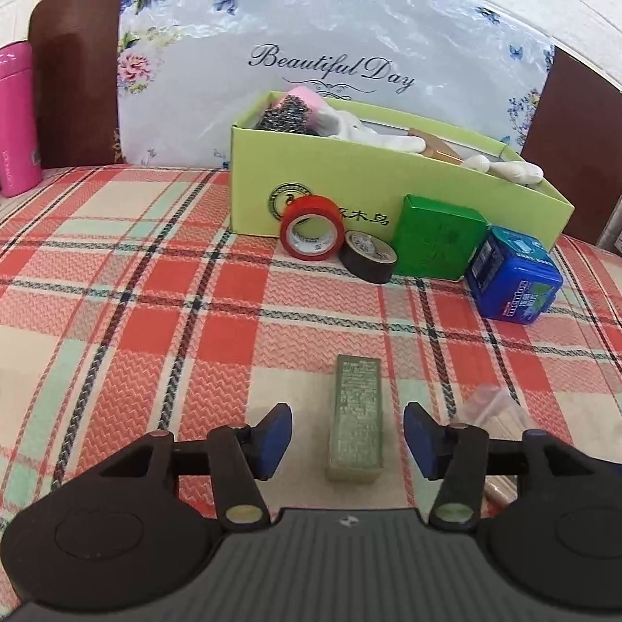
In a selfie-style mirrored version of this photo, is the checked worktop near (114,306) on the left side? no
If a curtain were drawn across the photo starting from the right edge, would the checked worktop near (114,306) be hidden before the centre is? no
